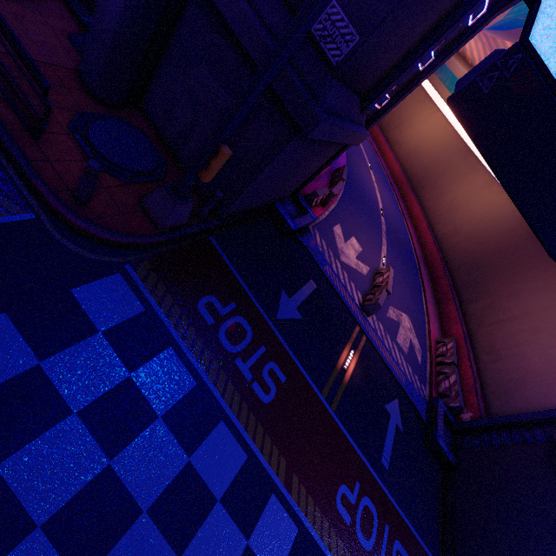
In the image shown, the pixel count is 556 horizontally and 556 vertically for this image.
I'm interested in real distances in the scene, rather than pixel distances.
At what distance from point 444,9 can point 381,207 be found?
1846 centimetres

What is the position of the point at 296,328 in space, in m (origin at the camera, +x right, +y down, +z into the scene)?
(0.58, 1.58, 8.62)

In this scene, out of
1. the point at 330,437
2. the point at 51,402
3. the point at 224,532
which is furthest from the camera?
the point at 330,437

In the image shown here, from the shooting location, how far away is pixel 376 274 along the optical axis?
1540 centimetres

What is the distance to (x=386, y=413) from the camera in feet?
32.2

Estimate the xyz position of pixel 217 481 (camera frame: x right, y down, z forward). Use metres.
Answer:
(-1.10, 3.72, 5.08)

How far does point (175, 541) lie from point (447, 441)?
11726mm

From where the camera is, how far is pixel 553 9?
289 centimetres

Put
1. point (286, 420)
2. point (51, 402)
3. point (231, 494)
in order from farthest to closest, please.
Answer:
point (286, 420) → point (231, 494) → point (51, 402)

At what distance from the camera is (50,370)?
4.21 metres

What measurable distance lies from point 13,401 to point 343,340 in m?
8.74

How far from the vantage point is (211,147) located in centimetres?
544

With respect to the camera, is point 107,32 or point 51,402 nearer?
point 51,402

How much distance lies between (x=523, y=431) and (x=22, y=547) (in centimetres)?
1476

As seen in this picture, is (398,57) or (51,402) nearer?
(51,402)

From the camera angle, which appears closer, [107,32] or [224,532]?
[224,532]

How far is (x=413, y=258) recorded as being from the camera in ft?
76.5

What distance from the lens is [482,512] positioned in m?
8.88

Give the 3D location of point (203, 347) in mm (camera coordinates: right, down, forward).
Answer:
(-1640, 1544, 6137)

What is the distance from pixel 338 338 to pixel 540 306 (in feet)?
46.3

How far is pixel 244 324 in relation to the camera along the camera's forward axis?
7254mm

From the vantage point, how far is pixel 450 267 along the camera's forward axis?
2352 centimetres

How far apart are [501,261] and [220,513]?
77.9 feet
